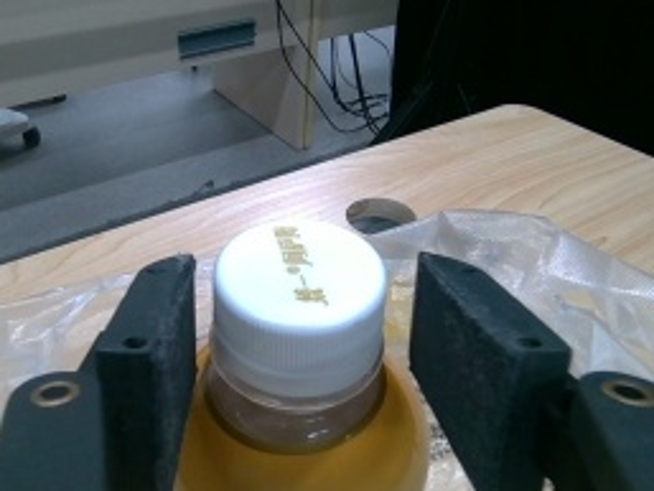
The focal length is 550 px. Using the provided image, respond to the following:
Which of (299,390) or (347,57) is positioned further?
(347,57)

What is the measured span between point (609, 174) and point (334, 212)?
228mm

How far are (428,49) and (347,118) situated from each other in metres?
0.432

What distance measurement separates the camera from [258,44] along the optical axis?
1.452m

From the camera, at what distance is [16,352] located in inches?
7.05

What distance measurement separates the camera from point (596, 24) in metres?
1.308

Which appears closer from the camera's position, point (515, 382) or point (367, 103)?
point (515, 382)

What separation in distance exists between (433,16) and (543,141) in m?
0.965

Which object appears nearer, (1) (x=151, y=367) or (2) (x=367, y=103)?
(1) (x=151, y=367)

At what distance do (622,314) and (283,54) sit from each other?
1.406m

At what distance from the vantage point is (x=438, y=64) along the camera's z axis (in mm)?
1396

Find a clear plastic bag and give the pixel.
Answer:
(599,306)

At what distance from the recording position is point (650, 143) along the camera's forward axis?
51.82 inches

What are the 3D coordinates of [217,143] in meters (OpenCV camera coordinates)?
(-0.350, -0.322, 1.734)

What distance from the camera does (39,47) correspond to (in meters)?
1.130

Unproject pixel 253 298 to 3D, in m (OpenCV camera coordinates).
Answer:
(-0.012, 0.008, 0.086)

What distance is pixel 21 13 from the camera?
1.076m

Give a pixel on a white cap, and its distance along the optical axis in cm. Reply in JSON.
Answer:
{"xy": [299, 293], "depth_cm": 8.8}

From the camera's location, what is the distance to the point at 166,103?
6.399 ft
